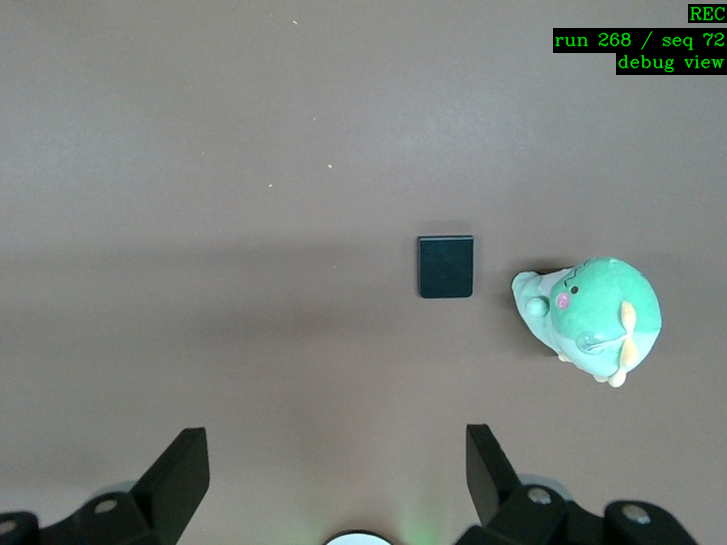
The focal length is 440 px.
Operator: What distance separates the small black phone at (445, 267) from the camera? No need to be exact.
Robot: 586 millimeters
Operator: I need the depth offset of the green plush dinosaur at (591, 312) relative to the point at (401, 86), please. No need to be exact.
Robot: -120 millimeters
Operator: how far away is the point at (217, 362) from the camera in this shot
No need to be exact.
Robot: 637 millimeters
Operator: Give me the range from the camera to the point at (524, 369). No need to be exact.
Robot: 618 millimeters
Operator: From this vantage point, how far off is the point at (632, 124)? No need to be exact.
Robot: 544 millimeters
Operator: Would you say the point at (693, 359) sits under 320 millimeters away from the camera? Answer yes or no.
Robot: no
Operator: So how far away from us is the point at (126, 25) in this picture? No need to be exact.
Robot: 550 millimeters
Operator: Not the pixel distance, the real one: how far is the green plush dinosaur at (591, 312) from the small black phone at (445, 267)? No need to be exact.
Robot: 201 millimeters
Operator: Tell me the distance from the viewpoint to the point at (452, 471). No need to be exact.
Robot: 656 millimeters
